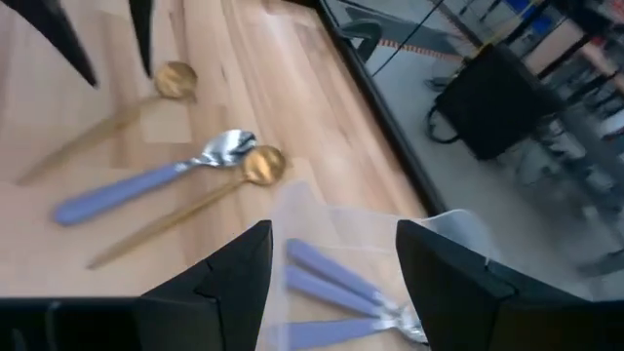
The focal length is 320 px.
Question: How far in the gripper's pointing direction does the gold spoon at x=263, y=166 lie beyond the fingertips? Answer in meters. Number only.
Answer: 0.182

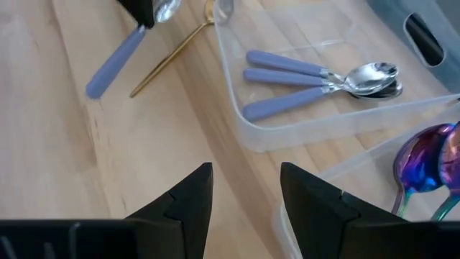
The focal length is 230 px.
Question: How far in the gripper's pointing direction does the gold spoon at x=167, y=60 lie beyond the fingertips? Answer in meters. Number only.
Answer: 0.190

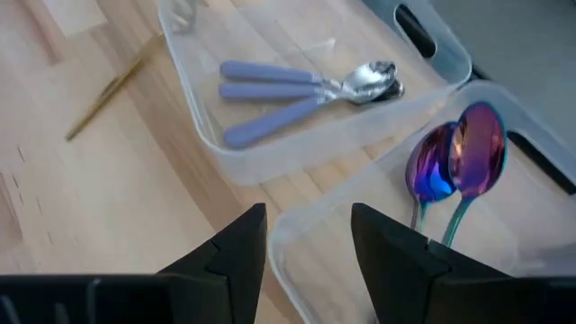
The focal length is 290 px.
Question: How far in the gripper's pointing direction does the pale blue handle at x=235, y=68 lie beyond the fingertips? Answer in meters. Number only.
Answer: 0.183

